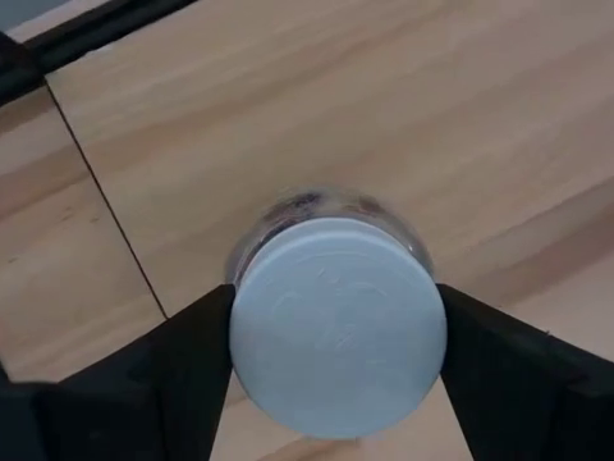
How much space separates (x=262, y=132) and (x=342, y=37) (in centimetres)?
6.9

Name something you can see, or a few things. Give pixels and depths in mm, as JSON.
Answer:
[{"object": "white-capped bottle", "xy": [335, 324], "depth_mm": 88}]

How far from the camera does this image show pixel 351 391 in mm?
91

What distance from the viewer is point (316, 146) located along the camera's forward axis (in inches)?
9.26

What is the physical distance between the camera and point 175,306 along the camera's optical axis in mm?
235

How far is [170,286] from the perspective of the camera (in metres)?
0.234

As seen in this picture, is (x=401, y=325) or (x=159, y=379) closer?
(x=159, y=379)

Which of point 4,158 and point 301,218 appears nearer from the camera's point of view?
point 301,218

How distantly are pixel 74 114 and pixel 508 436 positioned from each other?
249 millimetres

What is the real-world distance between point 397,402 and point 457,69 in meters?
0.206

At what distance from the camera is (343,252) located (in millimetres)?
86

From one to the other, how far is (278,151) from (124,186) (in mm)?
89

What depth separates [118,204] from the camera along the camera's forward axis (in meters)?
0.234

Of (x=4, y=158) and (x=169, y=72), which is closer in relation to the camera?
(x=169, y=72)

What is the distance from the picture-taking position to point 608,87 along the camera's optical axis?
244 mm

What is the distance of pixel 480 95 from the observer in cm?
23.9

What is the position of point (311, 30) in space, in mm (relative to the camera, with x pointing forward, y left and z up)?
(232, -2, 112)

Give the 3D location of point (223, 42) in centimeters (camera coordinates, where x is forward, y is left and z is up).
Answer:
(23.0, 4.7, 10.5)
